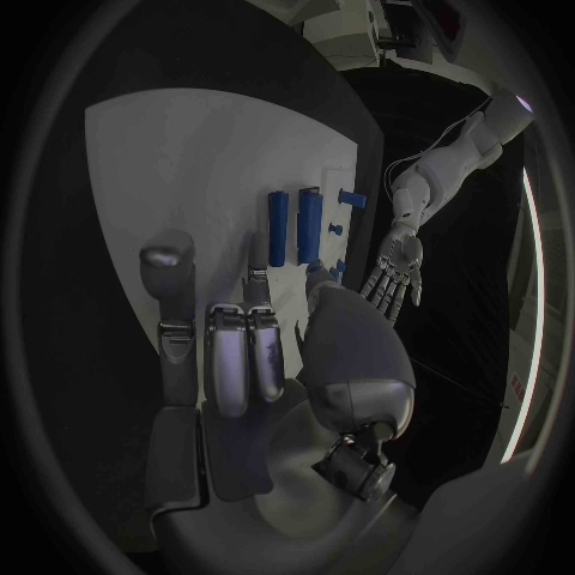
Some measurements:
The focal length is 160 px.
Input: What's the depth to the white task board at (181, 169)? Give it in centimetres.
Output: It's 7.7 centimetres away.
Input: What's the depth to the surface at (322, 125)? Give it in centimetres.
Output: It's 17.2 centimetres away.
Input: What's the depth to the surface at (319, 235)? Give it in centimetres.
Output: It's 17.1 centimetres away.
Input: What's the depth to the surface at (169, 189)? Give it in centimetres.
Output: It's 7.5 centimetres away.
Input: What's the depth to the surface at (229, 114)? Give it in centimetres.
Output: It's 8.6 centimetres away.
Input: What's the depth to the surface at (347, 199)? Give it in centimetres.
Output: It's 23.4 centimetres away.
